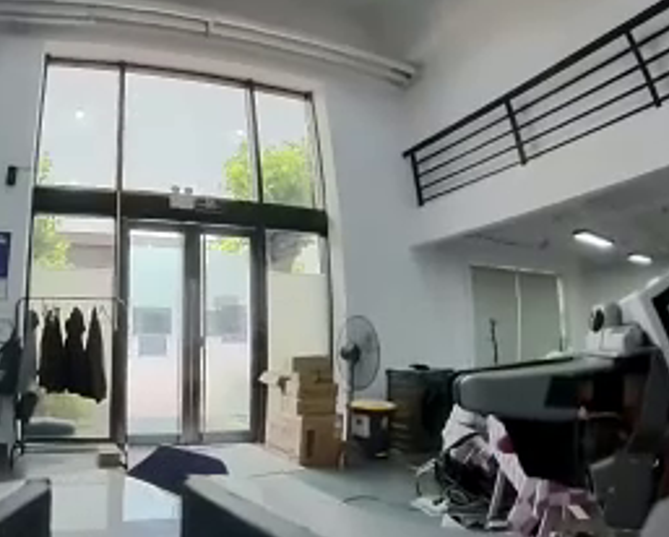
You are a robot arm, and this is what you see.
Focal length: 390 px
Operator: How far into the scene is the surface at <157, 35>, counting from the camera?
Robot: 4.05m
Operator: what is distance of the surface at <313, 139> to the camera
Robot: 5.53m
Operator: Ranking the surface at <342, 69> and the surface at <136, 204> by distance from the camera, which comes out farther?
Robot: the surface at <342, 69>
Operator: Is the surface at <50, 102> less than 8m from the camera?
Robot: yes
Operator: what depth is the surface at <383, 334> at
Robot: 5.26m
